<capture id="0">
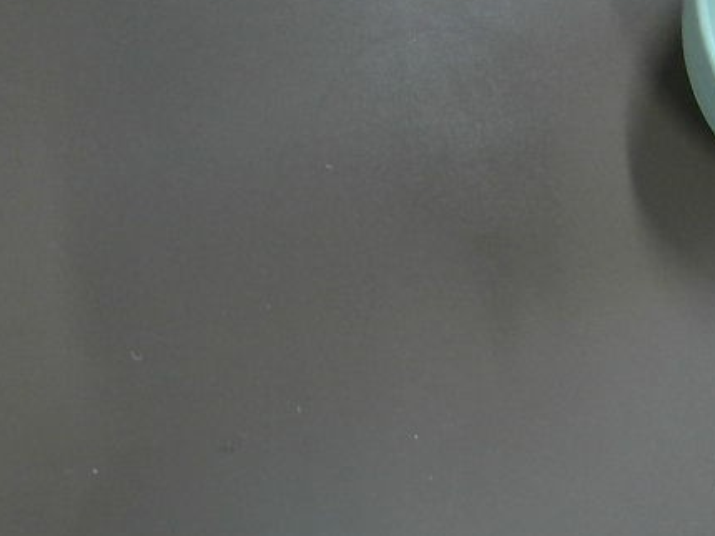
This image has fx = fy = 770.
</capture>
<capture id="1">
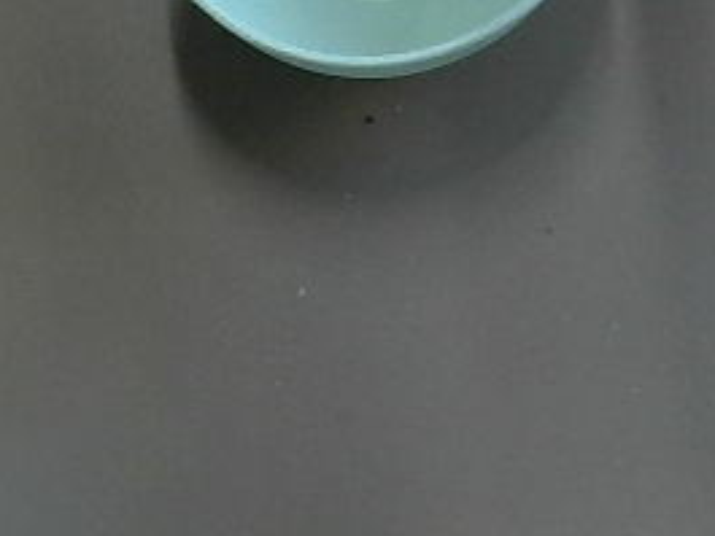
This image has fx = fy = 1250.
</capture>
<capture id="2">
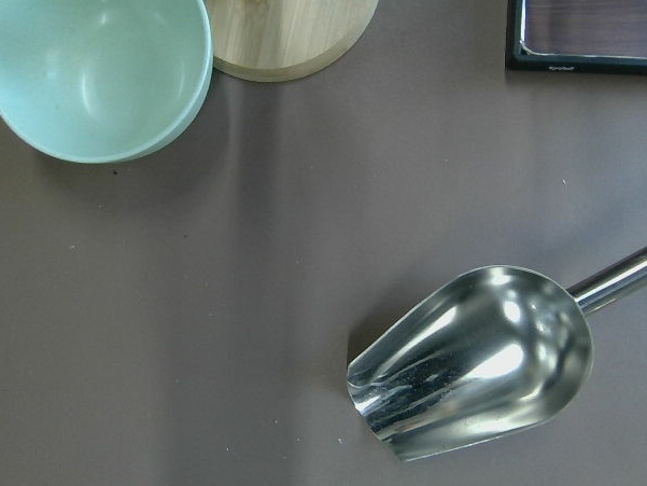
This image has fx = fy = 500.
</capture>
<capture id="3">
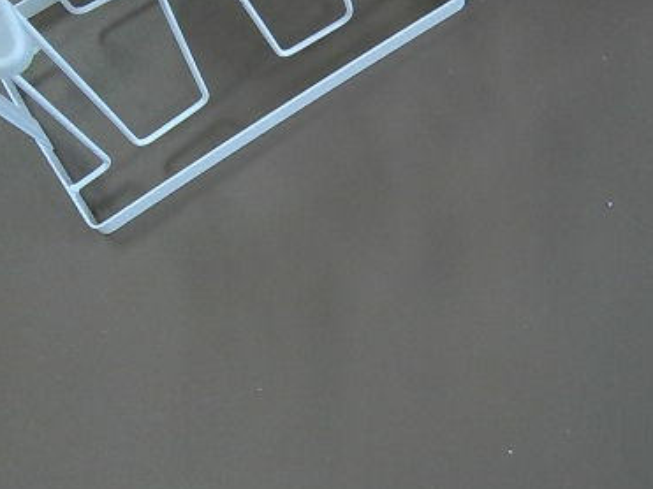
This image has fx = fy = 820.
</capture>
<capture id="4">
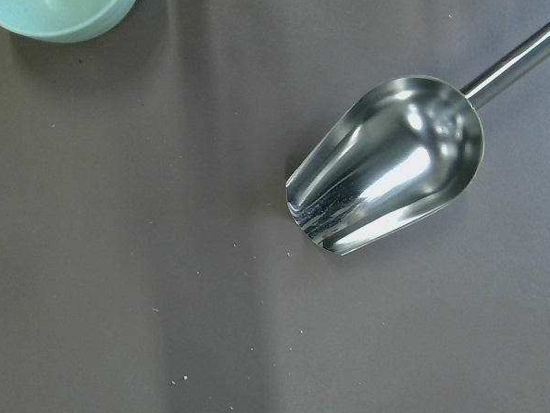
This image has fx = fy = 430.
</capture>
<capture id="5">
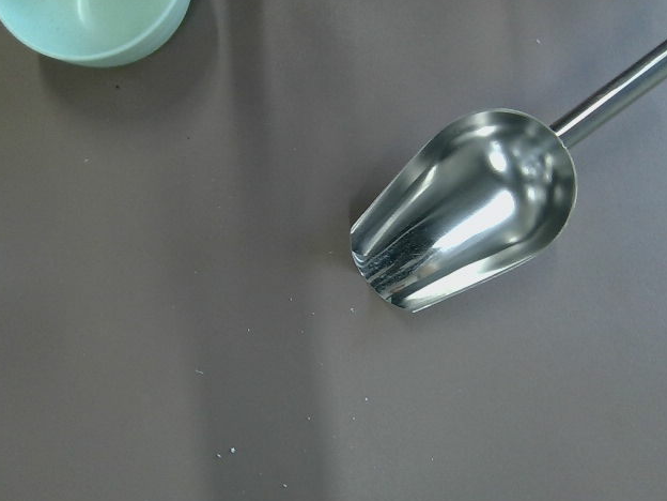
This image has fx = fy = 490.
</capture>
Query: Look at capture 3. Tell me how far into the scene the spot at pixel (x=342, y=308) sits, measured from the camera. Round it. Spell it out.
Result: sixteen inches
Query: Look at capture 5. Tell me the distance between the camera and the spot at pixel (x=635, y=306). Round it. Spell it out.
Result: thirteen inches
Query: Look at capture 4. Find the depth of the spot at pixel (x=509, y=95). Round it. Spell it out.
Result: thirteen inches
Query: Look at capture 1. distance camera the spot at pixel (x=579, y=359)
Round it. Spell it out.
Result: fifteen inches
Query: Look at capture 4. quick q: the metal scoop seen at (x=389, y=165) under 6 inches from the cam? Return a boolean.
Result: false
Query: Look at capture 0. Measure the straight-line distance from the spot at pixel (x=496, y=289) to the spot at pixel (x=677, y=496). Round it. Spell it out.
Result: four inches
